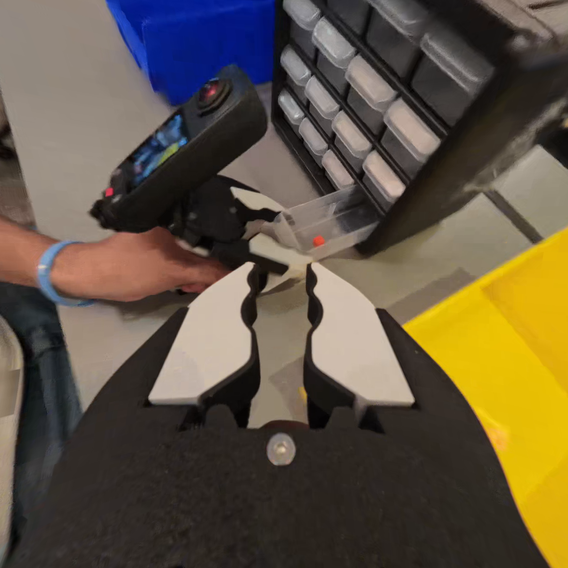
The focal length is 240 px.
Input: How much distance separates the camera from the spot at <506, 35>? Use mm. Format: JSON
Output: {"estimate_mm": 116}
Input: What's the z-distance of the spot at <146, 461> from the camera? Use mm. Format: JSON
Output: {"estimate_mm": 47}
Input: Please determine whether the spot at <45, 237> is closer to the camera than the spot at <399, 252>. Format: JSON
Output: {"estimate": true}
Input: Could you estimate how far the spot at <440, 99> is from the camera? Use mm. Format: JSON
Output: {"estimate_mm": 165}
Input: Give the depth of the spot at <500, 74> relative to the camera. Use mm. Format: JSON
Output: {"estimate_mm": 123}
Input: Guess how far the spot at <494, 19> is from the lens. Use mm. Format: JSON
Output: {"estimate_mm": 118}
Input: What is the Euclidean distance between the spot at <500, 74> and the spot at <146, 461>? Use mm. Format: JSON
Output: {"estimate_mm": 214}
